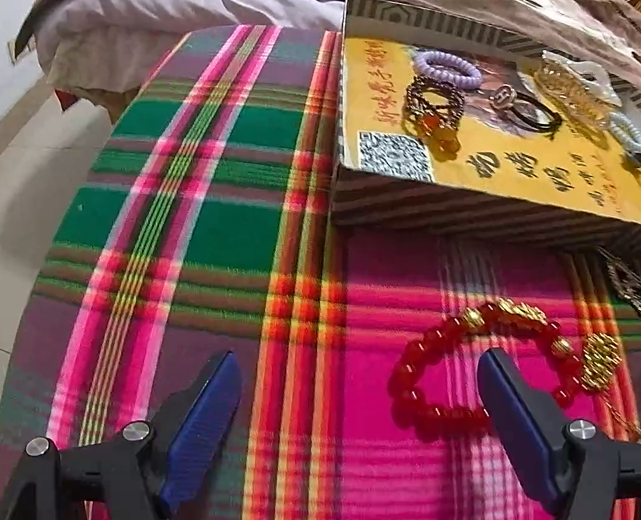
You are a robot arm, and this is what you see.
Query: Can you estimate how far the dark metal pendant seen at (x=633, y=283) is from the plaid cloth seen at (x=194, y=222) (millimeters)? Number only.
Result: 236
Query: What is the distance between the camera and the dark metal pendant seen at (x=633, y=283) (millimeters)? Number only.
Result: 161
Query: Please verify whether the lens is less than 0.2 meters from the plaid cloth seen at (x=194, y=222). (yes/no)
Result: yes
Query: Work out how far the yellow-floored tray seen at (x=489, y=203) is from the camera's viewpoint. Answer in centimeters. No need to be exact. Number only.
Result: 14
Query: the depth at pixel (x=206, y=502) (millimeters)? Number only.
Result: 99
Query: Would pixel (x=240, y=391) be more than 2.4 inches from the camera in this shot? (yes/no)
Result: yes
